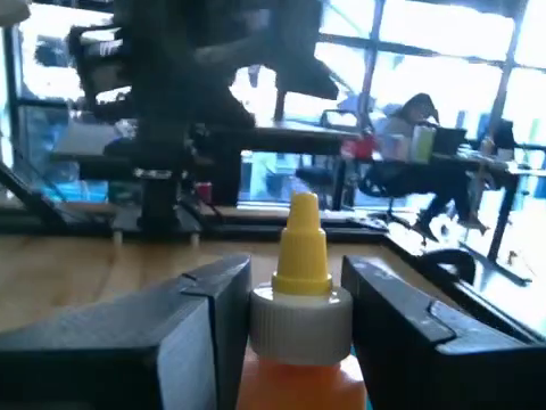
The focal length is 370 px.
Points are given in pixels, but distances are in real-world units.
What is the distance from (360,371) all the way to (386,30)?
143.59 inches

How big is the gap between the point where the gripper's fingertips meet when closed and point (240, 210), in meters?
0.59

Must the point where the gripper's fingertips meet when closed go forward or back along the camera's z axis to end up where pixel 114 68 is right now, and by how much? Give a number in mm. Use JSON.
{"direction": "forward", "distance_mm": 91}

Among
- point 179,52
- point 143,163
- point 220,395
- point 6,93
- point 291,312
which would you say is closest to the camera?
point 220,395

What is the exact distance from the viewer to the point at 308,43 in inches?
9.14

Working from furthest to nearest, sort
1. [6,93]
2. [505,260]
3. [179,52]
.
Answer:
[505,260], [6,93], [179,52]

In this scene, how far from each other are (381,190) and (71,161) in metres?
2.55

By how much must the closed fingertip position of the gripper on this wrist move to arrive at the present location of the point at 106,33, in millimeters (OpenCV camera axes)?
(-98, -110, 85)

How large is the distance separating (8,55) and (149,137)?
2988mm

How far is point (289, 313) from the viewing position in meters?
0.09

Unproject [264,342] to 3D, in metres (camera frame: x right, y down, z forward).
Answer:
(-0.002, 0.032, 0.087)

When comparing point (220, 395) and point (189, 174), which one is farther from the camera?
point (189, 174)

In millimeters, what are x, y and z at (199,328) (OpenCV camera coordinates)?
(-11, 19, 57)

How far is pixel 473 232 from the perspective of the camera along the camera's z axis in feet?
9.97

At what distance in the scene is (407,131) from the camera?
2.48 meters

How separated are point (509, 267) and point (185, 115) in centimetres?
339.1

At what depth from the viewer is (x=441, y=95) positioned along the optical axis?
3.45 metres

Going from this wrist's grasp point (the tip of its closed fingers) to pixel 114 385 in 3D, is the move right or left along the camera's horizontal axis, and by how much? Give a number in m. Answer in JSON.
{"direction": "left", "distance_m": 0.024}

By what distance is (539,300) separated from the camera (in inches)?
97.59

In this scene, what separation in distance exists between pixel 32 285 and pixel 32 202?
0.16 m

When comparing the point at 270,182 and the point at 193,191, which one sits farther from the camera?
the point at 270,182

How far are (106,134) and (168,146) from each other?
2.082 ft

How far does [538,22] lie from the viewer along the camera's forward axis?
3.33m

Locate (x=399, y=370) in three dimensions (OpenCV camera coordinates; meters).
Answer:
(0.024, 0.031, 0.069)

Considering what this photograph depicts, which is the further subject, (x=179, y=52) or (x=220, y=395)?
(x=179, y=52)

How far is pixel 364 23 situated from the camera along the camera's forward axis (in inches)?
126.04

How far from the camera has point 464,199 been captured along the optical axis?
2835 mm
